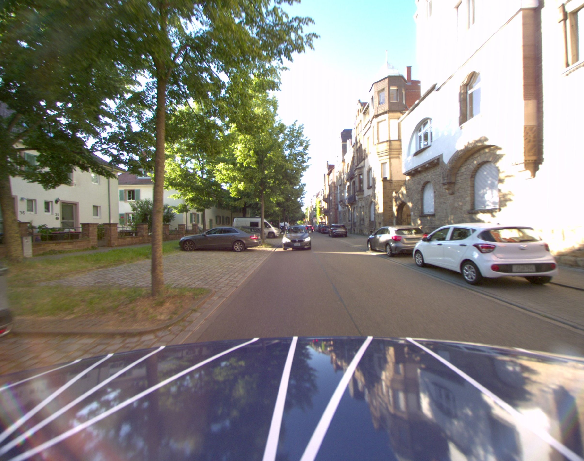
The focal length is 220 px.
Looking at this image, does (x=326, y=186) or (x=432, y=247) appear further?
(x=326, y=186)

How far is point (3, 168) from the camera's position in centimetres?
585

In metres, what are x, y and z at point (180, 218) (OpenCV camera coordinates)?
(-13.17, -1.47, 26.46)

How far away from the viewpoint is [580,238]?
6.01m

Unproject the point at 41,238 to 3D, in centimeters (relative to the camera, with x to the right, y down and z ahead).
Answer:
(-1496, 46, 1356)

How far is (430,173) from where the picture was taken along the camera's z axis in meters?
12.9

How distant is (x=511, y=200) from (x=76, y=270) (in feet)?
51.4

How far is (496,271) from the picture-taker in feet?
15.7

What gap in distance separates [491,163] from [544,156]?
2.00m

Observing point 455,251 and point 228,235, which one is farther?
point 228,235

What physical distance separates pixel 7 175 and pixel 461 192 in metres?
16.0

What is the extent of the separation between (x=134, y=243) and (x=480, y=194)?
21.3 metres

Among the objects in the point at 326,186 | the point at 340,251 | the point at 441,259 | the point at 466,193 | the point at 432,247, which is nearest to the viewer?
the point at 441,259

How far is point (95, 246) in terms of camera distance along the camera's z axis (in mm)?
13439

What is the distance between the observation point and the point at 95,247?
13.4 metres

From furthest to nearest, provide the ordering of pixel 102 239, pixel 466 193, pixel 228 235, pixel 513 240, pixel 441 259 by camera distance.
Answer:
1. pixel 102 239
2. pixel 228 235
3. pixel 466 193
4. pixel 441 259
5. pixel 513 240

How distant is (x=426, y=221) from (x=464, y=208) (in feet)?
10.6

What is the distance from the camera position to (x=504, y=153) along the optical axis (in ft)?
26.9

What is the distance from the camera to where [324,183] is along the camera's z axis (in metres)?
62.4

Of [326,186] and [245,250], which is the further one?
[326,186]

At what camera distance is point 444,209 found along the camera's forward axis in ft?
38.7

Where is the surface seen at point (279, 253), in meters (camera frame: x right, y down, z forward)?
(-0.76, 1.38, 13.59)

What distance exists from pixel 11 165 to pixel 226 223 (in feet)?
117
